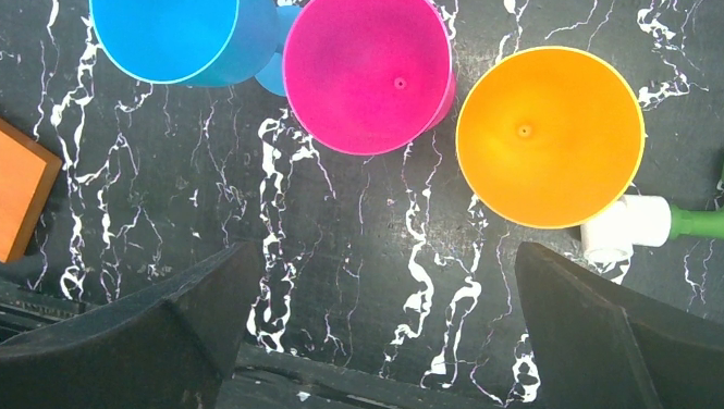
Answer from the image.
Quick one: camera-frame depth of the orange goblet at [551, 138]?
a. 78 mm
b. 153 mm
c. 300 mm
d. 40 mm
c. 300 mm
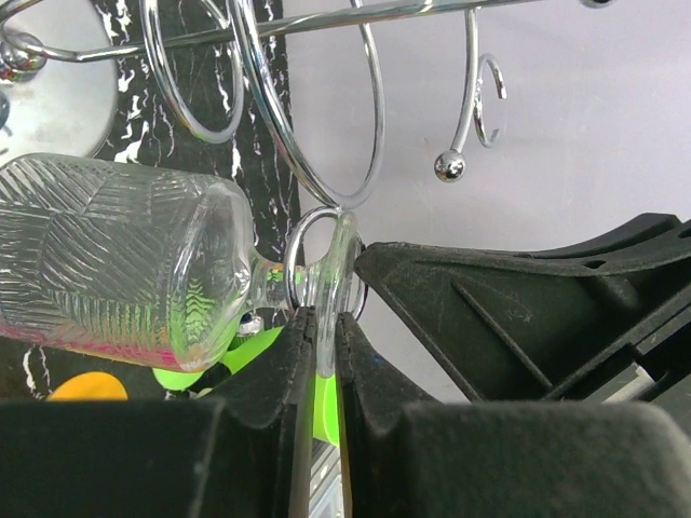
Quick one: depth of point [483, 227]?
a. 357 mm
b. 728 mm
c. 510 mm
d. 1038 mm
c. 510 mm
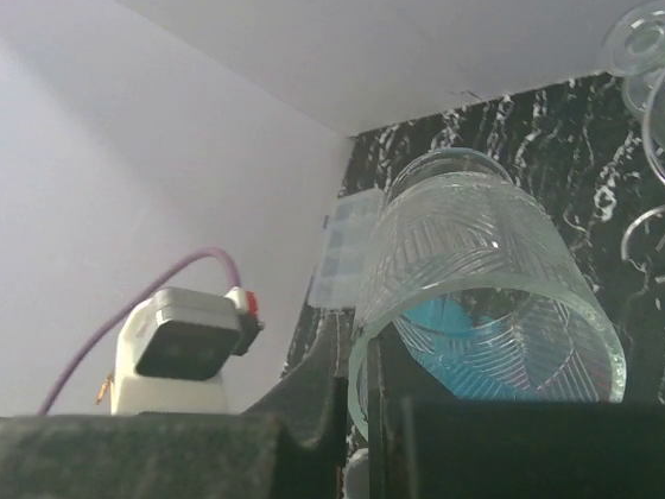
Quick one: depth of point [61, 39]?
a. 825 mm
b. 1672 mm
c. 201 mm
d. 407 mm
a. 825 mm
